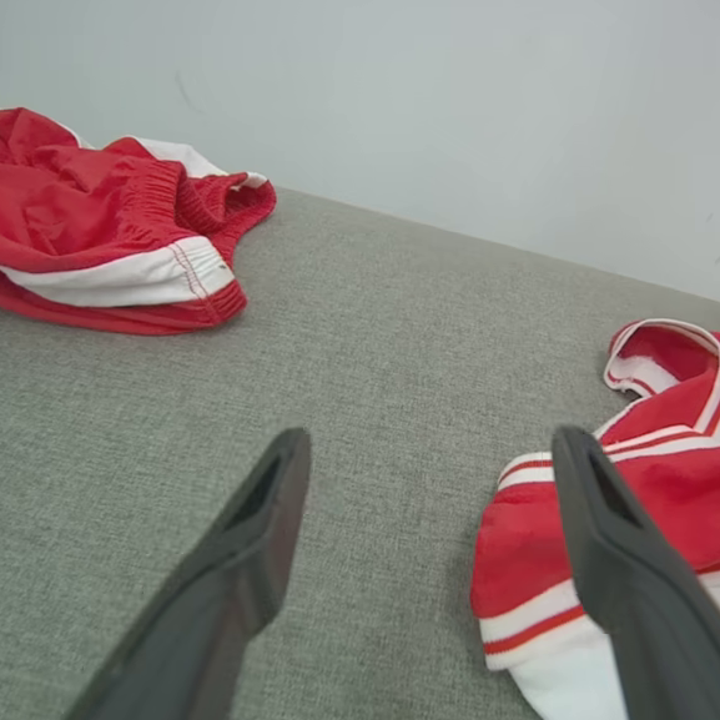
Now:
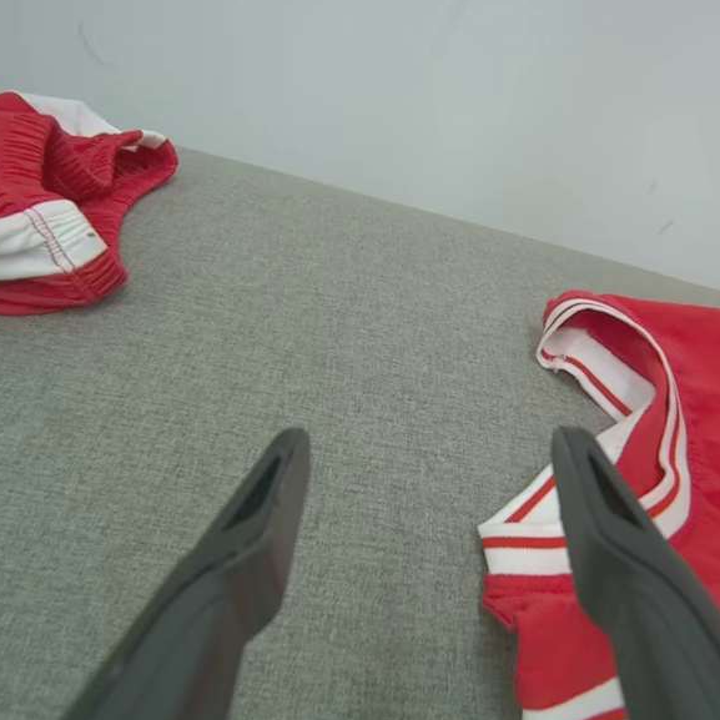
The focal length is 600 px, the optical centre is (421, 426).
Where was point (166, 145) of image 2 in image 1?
[266, 185]
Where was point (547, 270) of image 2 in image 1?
[611, 298]
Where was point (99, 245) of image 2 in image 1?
[228, 275]
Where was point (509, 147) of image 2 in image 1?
[571, 181]
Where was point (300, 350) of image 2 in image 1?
[394, 369]
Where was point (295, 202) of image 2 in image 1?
[377, 236]
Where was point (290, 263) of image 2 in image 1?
[379, 292]
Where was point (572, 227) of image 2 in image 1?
[630, 257]
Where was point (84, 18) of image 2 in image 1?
[180, 67]
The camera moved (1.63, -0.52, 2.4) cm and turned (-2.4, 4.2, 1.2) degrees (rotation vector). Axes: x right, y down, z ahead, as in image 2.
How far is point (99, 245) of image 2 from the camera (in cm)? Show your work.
In image 1: (228, 275)
Lens distortion: small
With the camera's turn undone = (228, 275) rotated by (2.4, -4.2, -1.2) degrees = (172, 248)
Shift in x = 172 - 99 = 73 px
Pixels from centre = 172 - 421 = -249 px
Depth = (focal length * move right - pixels from centre * move ahead) / shift = (600 * 1.63 - (-249) * 2.4) / 73 = (978 - (-597.6)) / 73 = 1575.6 / 73 = 21.6 cm
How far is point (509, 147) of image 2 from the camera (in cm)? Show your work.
In image 1: (571, 181)
Lens distortion: small
With the camera's turn undone = (571, 181) rotated by (2.4, -4.2, -1.2) degrees = (522, 153)
Shift in x = 522 - 509 = 13 px
Pixels from centre = 522 - 421 = 101 px
Depth = (focal length * move right - pixels from centre * move ahead) / shift = (600 * 1.63 - 101 * 2.4) / 13 = (978 - 242.4) / 13 = 735.6 / 13 = 56.6 cm
